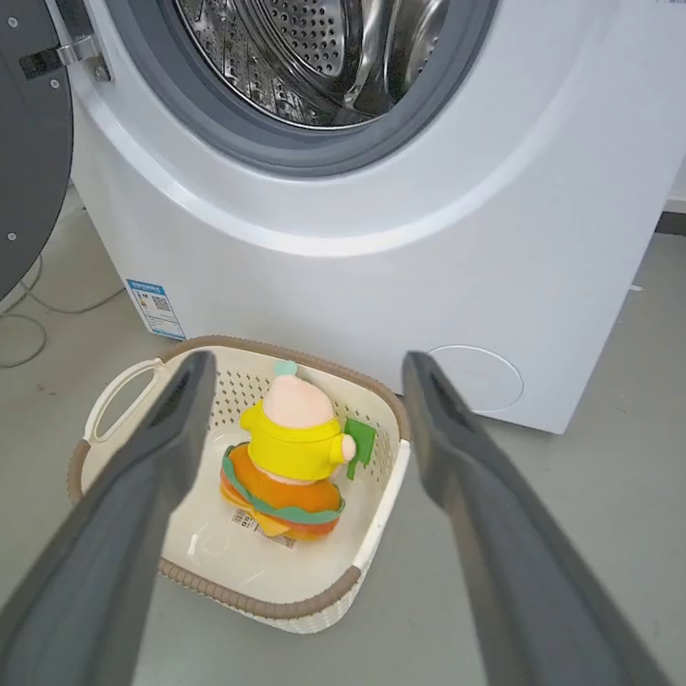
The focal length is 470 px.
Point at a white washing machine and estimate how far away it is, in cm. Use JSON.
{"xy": [375, 168], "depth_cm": 42.1}
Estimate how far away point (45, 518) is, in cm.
57.9
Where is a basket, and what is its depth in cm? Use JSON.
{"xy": [283, 579], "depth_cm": 47.8}
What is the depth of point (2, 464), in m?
0.650
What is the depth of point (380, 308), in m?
0.509
